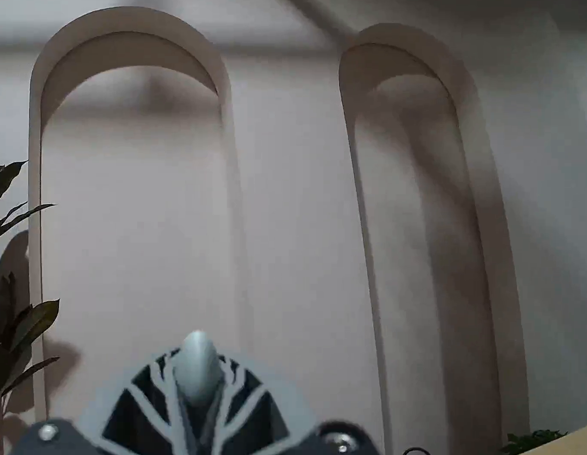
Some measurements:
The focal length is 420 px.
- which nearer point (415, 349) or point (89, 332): point (89, 332)
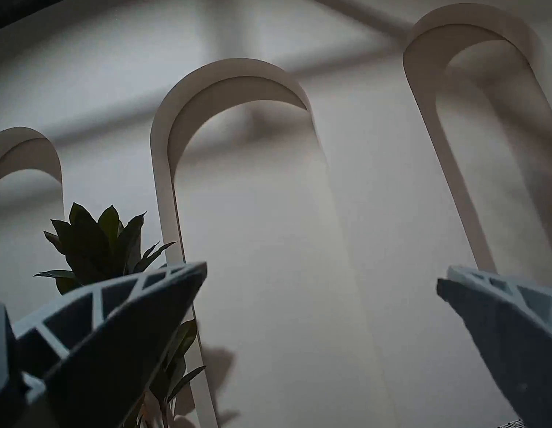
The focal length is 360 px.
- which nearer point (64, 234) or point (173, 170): point (64, 234)
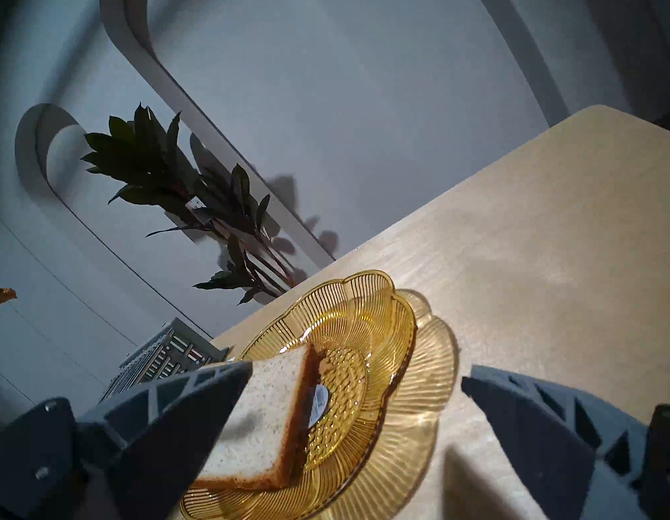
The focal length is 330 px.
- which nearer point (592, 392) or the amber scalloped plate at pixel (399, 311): point (592, 392)
